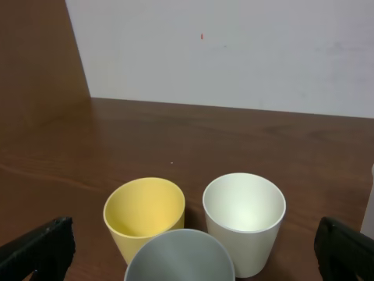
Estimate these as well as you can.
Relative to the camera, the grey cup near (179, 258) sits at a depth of 0.23 m.
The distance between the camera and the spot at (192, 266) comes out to 0.23 m.
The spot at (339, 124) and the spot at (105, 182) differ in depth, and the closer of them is the spot at (105, 182).
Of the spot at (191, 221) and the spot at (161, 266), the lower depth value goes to the spot at (161, 266).
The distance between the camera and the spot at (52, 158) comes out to 0.48 m.
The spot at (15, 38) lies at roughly 0.56 m from the camera.
